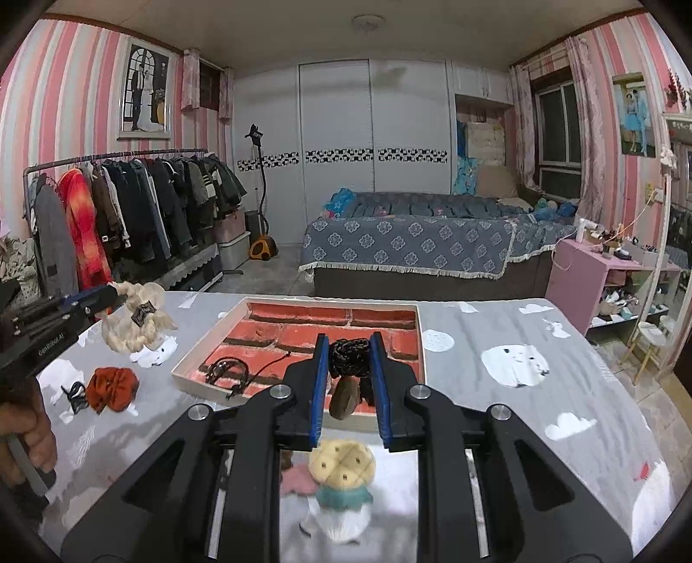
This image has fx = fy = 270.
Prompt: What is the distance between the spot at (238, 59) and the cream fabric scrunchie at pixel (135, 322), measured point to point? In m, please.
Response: 3.84 m or so.

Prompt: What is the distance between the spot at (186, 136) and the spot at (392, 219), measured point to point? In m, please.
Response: 2.52 m or so.

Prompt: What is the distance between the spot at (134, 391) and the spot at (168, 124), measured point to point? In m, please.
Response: 2.80 m or so.

